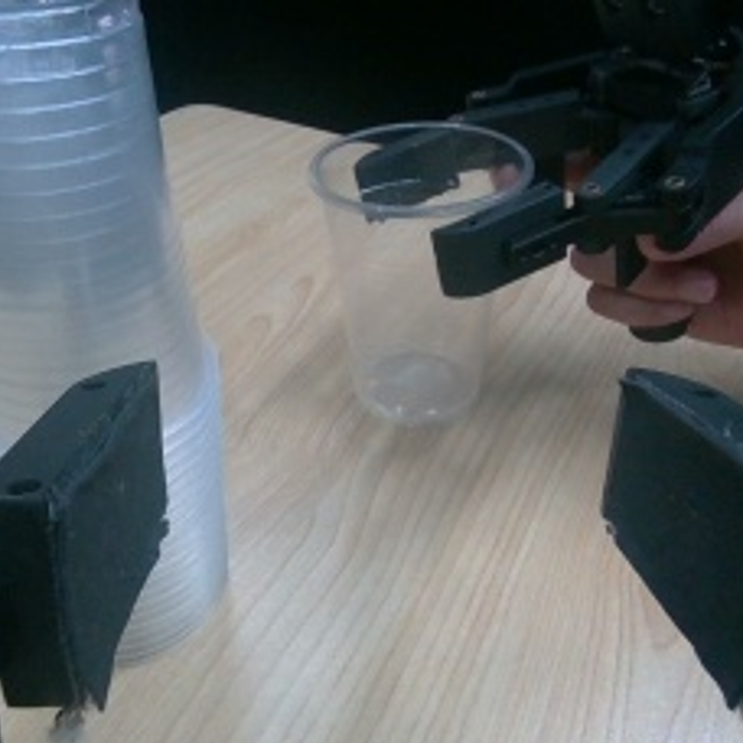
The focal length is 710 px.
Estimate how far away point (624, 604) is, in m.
0.249
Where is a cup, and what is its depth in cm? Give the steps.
Location: (405, 177)
Edges: (422, 125), (422, 422)
Apparent span = 422 − 125 = 297 px
Real span ≈ 11.0 cm
Depth = focal length × real span ÷ apparent span = 710 × 11.0 ÷ 297 = 26.3 cm
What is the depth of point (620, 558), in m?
0.264
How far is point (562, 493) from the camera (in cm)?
29.0
